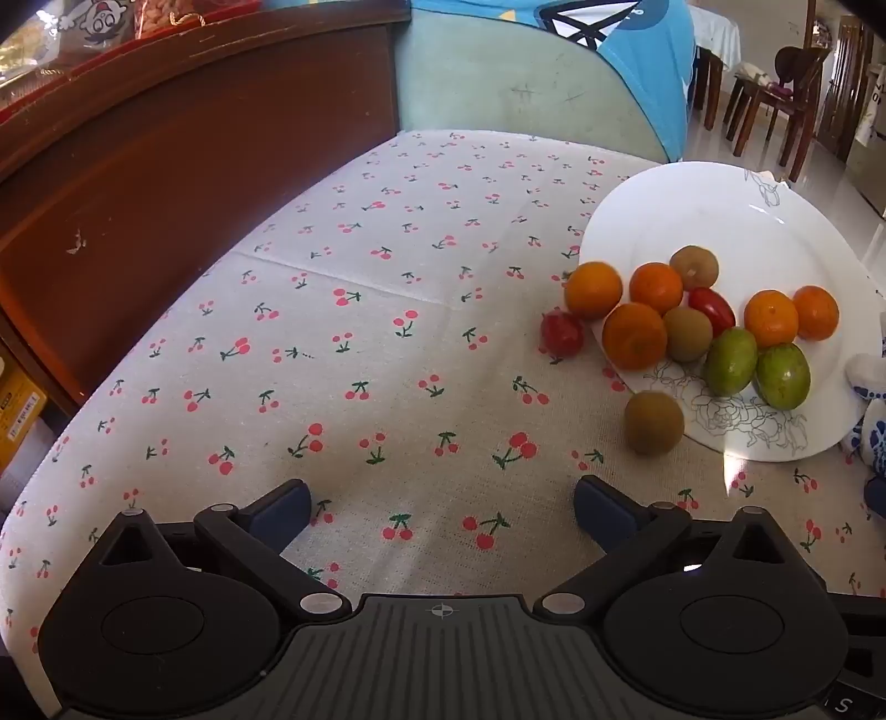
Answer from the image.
> A tray lid slides in from the camera's right side. Which is hidden first: the red fruit @ [561, 328] or the brown kiwi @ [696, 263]?
the brown kiwi
> Rotating the image by a half turn, which half holds the white plate @ [767, 238], right or left?
left
> Which way, left or right, would the brown kiwi travel in the picture if someone kicked it straight at the red fruit @ [561, 328]?
left
